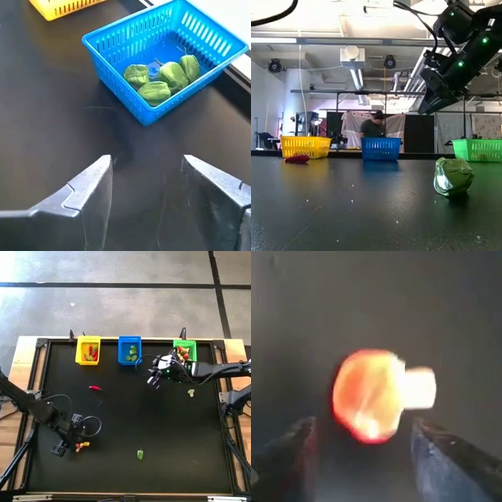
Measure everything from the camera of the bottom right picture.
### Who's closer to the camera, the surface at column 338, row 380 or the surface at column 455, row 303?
Going with the surface at column 338, row 380.

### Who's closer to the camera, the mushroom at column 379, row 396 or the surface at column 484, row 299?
Going with the mushroom at column 379, row 396.

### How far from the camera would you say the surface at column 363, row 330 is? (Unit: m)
It's roughly 0.133 metres from the lens.

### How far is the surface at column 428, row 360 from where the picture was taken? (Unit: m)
0.141 metres.

